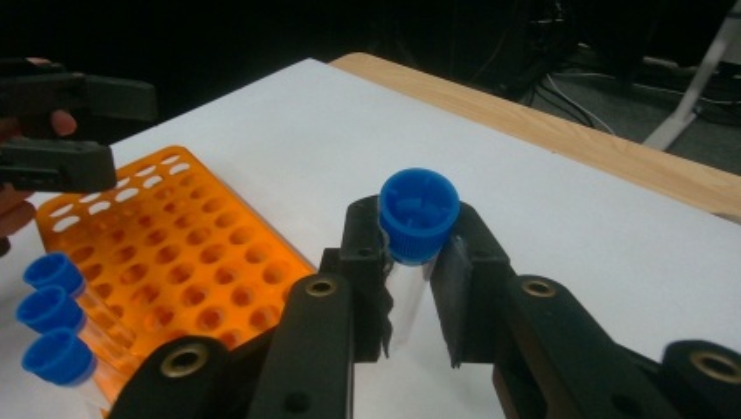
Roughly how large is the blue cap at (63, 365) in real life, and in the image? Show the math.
Real span ~ 2.1 cm
Opposite edges: (37, 339), (79, 381)
Span in the image = sqrt((79 - 37)**2 + (381 - 339)**2) = 59 px
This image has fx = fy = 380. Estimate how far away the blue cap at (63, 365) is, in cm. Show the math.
Depth = focal length * real span / span in the image = 380 * 2.1 / 59 = 13.5 cm
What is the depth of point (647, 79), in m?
1.670
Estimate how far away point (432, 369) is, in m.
0.233
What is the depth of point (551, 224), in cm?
30.8
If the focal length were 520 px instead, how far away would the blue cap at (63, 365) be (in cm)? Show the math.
Depth = focal length * real span / span in the image = 520 * 2.1 / 59 = 18.5 cm
